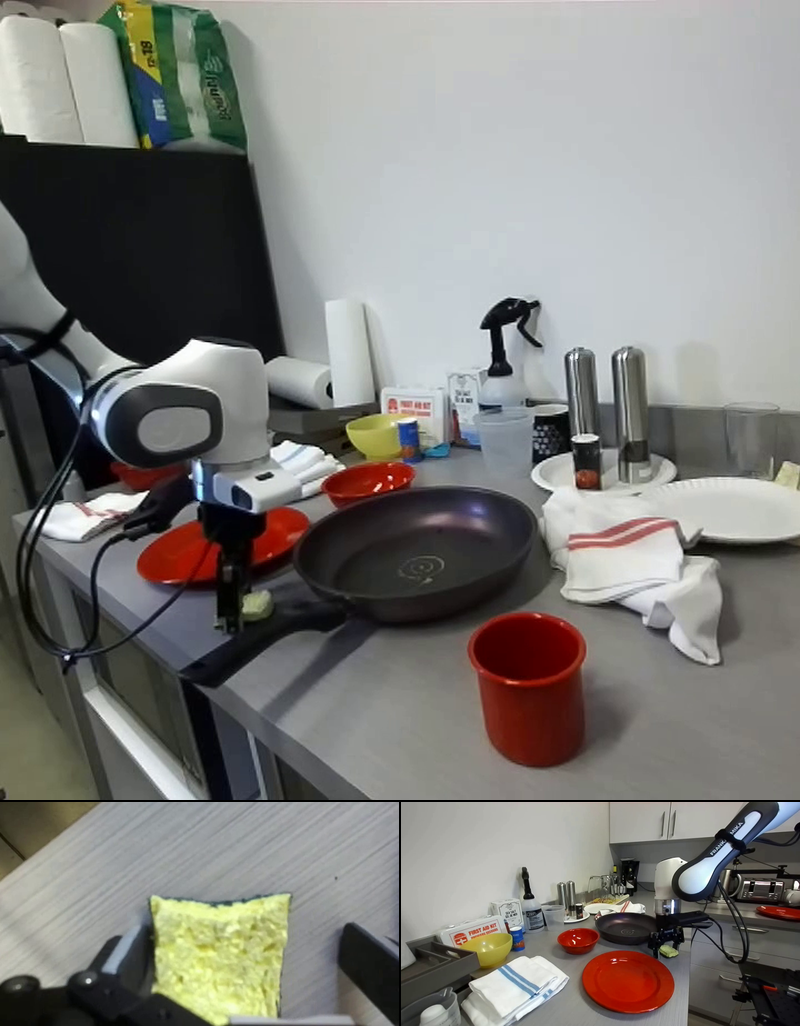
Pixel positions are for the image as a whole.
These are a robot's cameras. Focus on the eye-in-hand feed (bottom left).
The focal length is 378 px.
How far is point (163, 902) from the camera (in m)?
0.145
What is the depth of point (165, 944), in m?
0.144
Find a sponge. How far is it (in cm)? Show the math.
Pixel: (220, 953)
Endpoints: (154, 960), (283, 959)
Apparent span = sqrt((283 - 154)^2 + (960 - 959)^2) = 129 px
True span ≈ 5.0 cm
Distance from the camera = focal length * true span / apparent span = 378 * 5.0 / 129 = 14.7 cm
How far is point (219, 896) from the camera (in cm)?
15.1
